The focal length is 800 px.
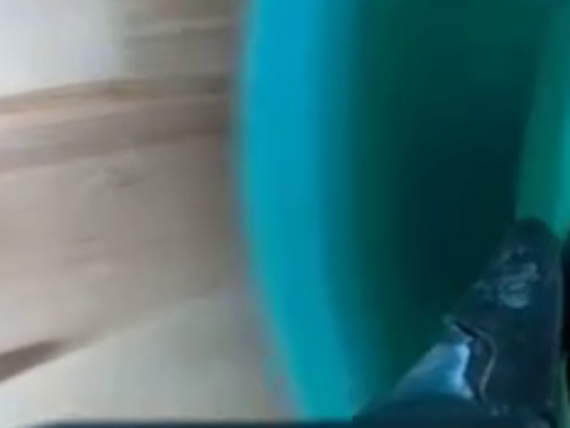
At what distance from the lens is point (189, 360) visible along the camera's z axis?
0.528ft

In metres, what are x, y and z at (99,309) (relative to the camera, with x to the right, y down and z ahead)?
(-0.030, 0.016, 0.150)

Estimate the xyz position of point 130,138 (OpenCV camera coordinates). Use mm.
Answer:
(-26, -14, 151)

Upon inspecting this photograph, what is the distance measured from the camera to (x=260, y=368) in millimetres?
171

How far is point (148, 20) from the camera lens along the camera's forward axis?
0.151m

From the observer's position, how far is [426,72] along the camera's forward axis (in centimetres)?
15.2

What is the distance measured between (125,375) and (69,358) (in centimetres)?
1.1

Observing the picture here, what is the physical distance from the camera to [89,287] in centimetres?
14.8

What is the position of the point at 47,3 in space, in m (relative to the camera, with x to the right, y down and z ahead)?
(-0.038, -0.035, 0.141)

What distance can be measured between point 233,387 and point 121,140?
5.4cm

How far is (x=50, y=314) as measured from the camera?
14.5 cm

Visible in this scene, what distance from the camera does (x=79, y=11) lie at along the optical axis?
0.144 metres

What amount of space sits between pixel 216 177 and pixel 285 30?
4.0 centimetres

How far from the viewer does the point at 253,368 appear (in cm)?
17.0

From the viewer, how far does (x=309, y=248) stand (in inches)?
5.25

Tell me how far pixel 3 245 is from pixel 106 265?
0.017 metres
